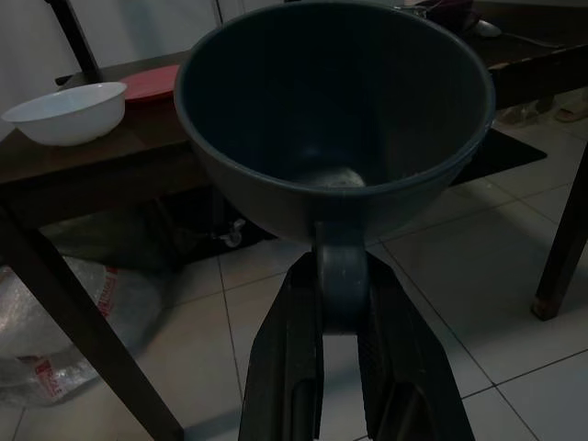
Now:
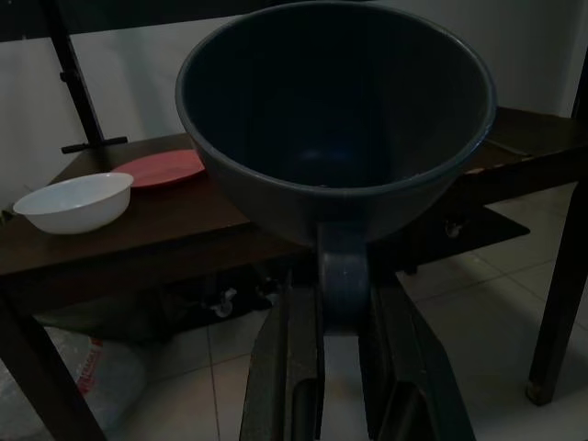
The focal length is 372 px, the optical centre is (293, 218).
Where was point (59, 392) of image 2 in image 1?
[75, 305]
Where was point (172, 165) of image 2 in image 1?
[169, 81]
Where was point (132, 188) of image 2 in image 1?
[127, 100]
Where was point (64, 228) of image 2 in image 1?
[58, 137]
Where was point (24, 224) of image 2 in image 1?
[19, 141]
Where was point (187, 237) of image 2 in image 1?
[188, 142]
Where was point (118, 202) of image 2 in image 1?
[112, 112]
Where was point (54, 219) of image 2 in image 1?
[46, 126]
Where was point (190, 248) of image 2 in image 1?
[191, 154]
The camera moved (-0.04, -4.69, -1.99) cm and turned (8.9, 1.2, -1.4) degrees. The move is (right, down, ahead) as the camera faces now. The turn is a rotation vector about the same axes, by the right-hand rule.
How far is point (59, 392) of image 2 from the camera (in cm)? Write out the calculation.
Same point in image 1: (75, 305)
Lens distortion: small
Corrected for the turn = (75, 305) rotated by (-8.9, -1.2, 1.4) degrees = (50, 364)
Shift in y = 364 - 392 = -28 px
Pixels from centre = 364 - 218 = 146 px
Depth = (focal length × move down - pixels from centre × move ahead) / shift = (372 × (-4.69) - 146 × (-1.99)) / (-28) = (-1744.68 - (-290.54)) / (-28) = -1454.14 / (-28) = 51.9 cm
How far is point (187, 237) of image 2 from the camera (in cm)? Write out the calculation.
Same point in image 1: (188, 142)
Lens distortion: small
Corrected for the turn = (188, 142) rotated by (-8.9, -1.2, 1.4) degrees = (183, 198)
Shift in y = 198 - 237 = -39 px
Pixels from centre = 198 - 218 = -20 px
Depth = (focal length × move down - pixels from centre × move ahead) / shift = (372 × (-4.69) - (-20) × (-1.99)) / (-39) = (-1744.68 - 39.8) / (-39) = -1784.48 / (-39) = 45.8 cm
